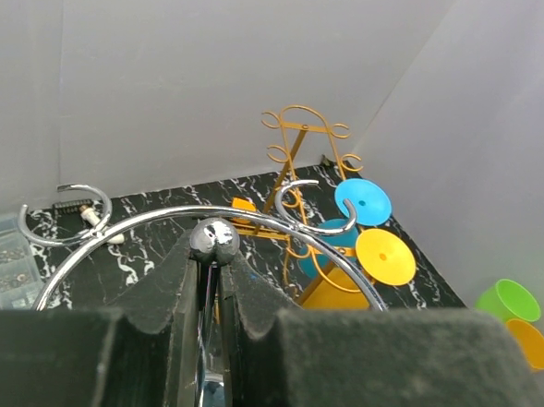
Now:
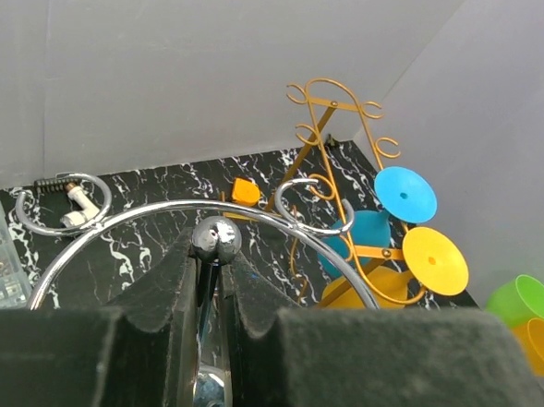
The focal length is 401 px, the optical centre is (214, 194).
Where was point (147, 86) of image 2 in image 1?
[147, 118]
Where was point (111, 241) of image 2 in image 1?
[119, 255]
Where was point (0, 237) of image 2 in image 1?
[22, 253]
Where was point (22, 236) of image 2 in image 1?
[42, 252]
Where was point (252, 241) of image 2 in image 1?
[248, 254]
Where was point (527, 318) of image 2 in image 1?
[507, 319]
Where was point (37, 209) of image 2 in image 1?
[55, 228]
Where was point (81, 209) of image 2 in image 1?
[93, 228]
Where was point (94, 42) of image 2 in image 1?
[99, 84]
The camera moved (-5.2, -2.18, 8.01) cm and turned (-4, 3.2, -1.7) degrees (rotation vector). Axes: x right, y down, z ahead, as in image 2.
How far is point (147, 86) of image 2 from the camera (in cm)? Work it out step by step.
Match in image 1: (147, 118)
Lens distortion: small
Without the rotation = (147, 118) rotated by (4, -3.2, 1.7) degrees = (125, 85)
Shift in x = 125 - 147 = -22 px
Pixels from centre = 125 - 214 = -89 px
Depth = (focal length · move right - pixels from centre · move ahead) / shift = (401 · (-5.2) - (-89) · 8.01) / (-22) = (-2085.2 - (-712.89)) / (-22) = -1372.31 / (-22) = 62.4 cm
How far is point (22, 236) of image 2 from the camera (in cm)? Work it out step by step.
Match in image 1: (42, 252)
Lens distortion: small
Without the rotation = (42, 252) rotated by (4, -3.2, 1.7) degrees = (15, 219)
Shift in y = 219 - 236 = -17 px
Pixels from centre = 219 - 194 = 25 px
Depth = (focal length · move down - pixels from centre · move ahead) / shift = (401 · (-2.18) - 25 · 8.01) / (-17) = (-874.18 - 200.25) / (-17) = -1074.43 / (-17) = 63.2 cm
